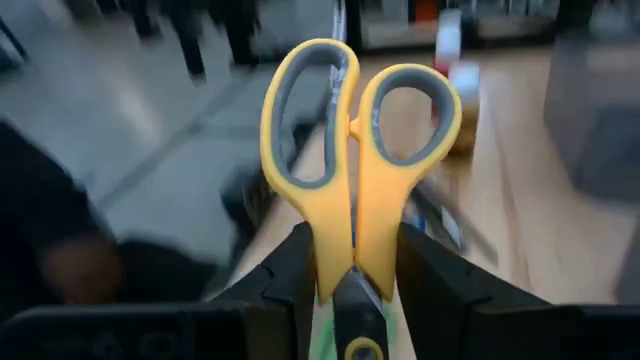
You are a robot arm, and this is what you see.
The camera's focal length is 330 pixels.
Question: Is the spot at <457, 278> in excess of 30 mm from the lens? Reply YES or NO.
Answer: YES.

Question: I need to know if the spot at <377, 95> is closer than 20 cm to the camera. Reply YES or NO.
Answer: YES.

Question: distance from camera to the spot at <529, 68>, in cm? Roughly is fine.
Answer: The camera is 50 cm from the spot at <529, 68>.

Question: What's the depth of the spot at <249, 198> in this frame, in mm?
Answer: It's 306 mm away.

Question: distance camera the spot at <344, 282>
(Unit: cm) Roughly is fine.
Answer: Its depth is about 10 cm.

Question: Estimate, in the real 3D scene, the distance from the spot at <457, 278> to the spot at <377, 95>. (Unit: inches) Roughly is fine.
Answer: It comes to 3 in.

